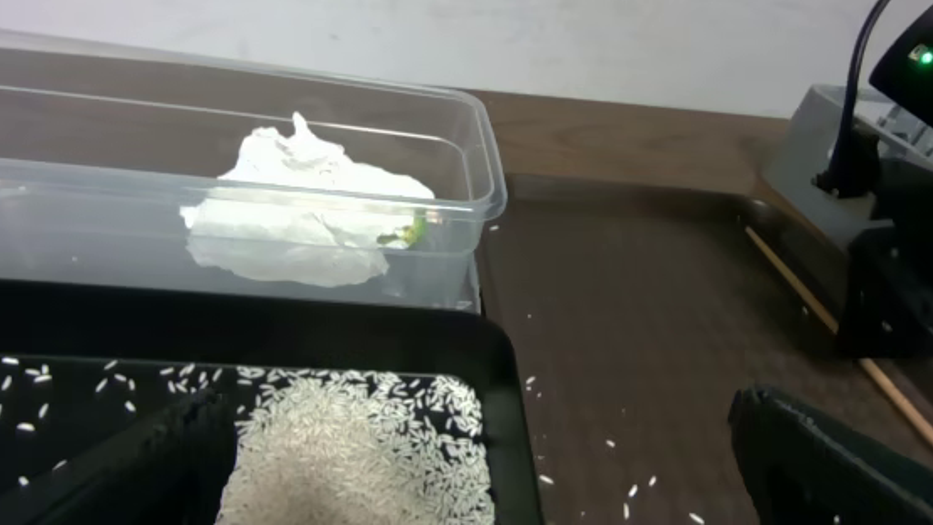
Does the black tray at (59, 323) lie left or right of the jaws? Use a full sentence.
To reach the black tray at (59, 323), the hand has to go left.
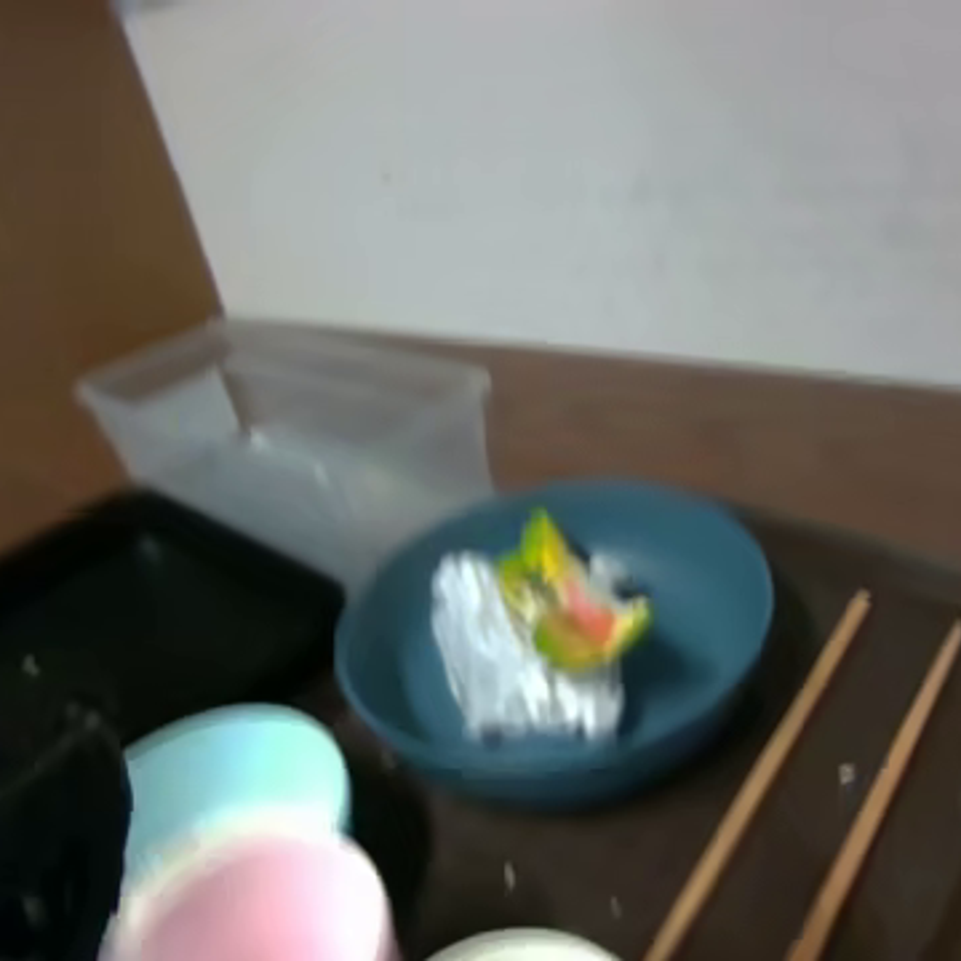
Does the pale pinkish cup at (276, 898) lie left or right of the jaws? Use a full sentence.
To reach the pale pinkish cup at (276, 898), the hand has to go left.
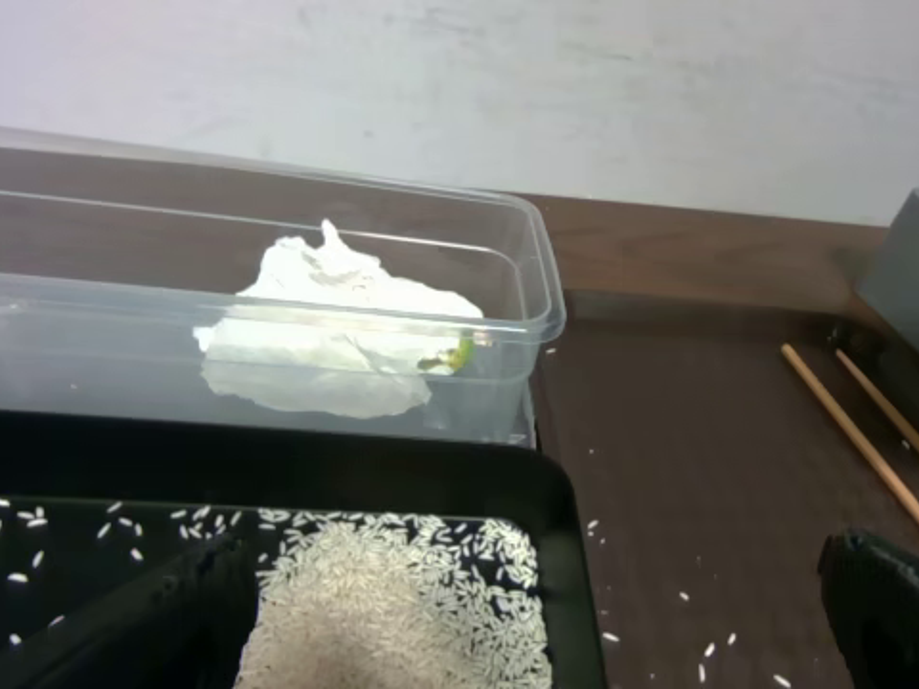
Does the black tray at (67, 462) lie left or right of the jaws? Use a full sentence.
To reach the black tray at (67, 462), the hand has to go left.
